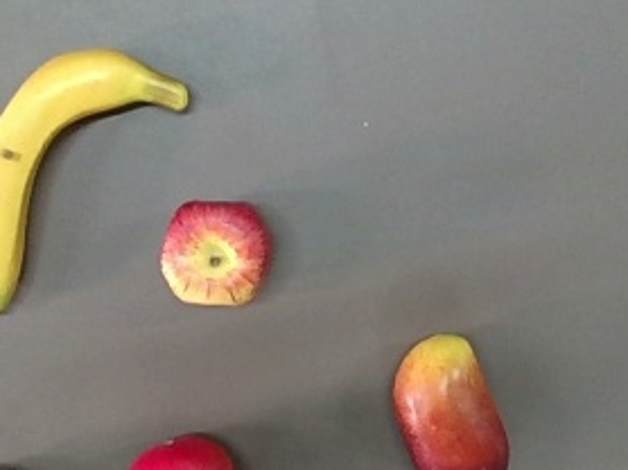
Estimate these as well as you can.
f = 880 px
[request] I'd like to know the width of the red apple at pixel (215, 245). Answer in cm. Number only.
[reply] 6.2
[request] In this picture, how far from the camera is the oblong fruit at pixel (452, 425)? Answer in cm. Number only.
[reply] 54.4
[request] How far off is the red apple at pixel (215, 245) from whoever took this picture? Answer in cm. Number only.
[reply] 51.1
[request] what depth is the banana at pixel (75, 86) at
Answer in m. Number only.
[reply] 0.512
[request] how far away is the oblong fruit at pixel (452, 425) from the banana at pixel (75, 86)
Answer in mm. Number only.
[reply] 305
